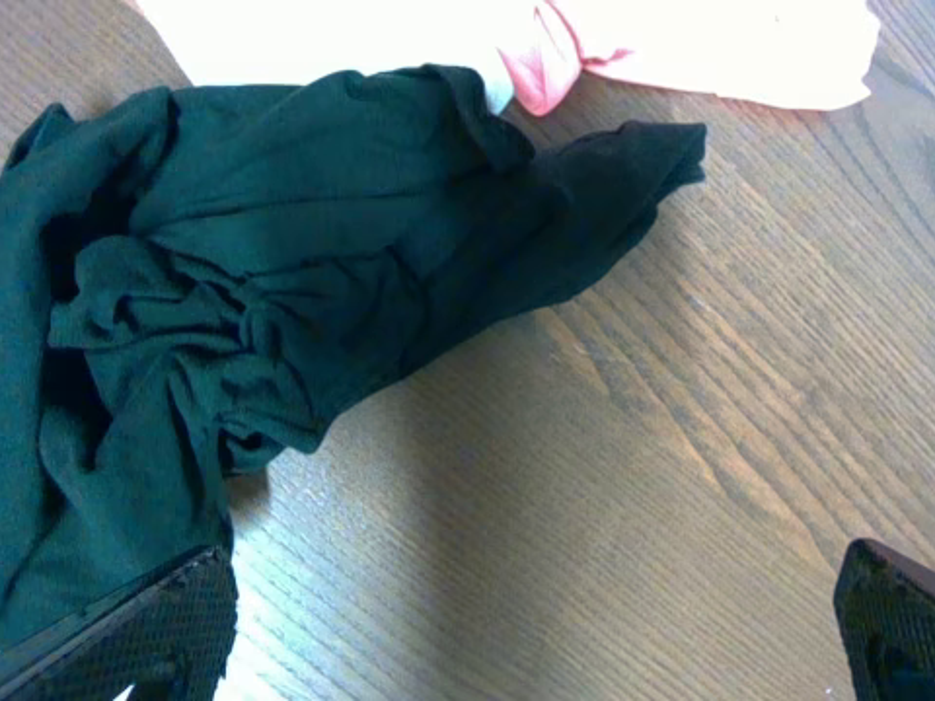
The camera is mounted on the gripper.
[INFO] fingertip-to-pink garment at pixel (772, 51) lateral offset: right: 5 inches
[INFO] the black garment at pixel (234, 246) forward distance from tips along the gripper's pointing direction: 5 inches
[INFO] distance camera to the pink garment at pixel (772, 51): 13 inches
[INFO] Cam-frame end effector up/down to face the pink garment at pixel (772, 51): up
